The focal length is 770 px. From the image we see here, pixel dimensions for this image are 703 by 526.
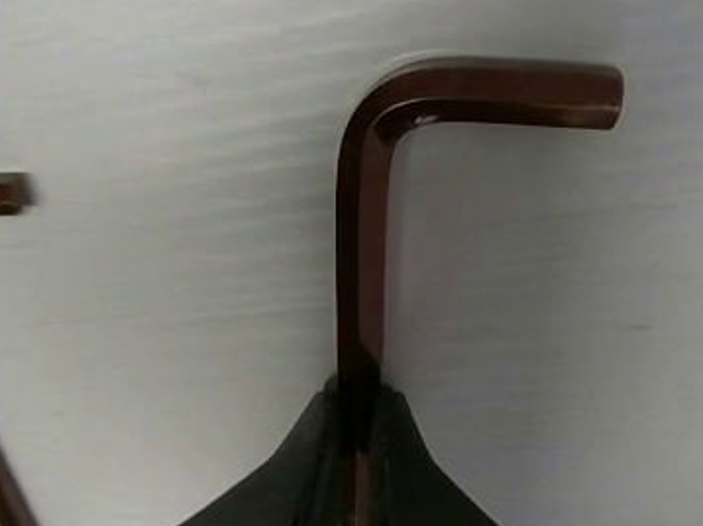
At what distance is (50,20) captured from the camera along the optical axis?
11.8 cm

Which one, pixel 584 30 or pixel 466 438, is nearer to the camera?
pixel 584 30

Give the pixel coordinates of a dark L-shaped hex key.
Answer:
(366, 220)

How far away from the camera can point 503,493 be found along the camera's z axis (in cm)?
15.4

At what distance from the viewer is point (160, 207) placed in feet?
0.43

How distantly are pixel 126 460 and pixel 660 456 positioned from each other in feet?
0.36

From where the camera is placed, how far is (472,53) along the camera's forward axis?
113 mm

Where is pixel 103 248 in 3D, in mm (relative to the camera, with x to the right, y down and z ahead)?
(-43, -2, 137)

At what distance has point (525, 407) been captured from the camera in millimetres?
143

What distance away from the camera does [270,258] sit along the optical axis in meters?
0.13

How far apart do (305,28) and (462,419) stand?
0.08 meters

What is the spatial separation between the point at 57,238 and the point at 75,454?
5.2 centimetres

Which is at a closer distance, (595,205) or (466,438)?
(595,205)

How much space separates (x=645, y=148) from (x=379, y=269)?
0.153 feet

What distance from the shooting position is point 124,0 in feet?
0.38

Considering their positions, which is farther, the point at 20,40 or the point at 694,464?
the point at 694,464

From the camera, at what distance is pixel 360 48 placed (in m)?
0.11

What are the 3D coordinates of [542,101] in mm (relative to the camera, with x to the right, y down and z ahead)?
(28, -23, 113)
